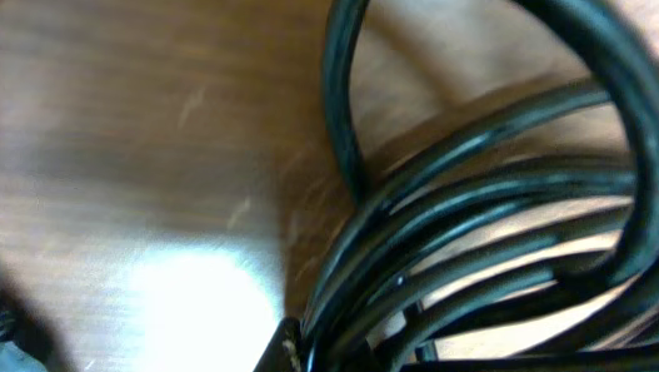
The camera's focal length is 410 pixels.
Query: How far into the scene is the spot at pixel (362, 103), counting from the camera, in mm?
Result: roughly 76 millimetres
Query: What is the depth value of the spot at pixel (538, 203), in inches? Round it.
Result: roughly 3 inches
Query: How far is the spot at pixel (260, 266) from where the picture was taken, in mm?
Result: roughly 88 millimetres
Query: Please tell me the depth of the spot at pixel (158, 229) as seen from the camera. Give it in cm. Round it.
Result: roughly 8 centimetres
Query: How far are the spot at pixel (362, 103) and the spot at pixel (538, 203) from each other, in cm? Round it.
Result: roughly 4 centimetres
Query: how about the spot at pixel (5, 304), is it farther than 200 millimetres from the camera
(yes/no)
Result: no
